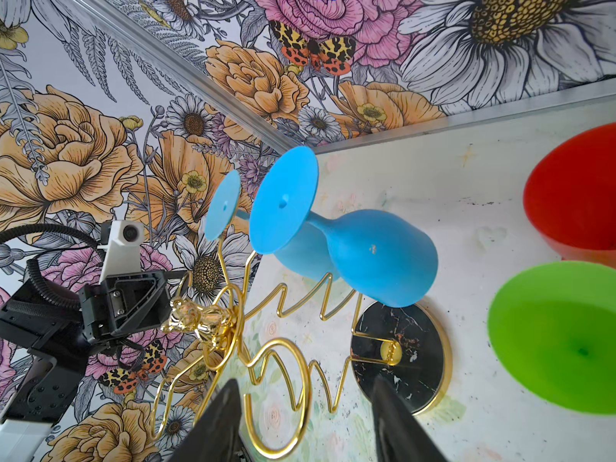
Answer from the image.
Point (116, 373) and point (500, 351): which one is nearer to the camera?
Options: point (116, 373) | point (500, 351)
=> point (500, 351)
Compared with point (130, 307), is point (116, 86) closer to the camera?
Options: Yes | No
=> No
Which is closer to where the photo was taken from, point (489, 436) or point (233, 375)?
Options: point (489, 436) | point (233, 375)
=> point (489, 436)
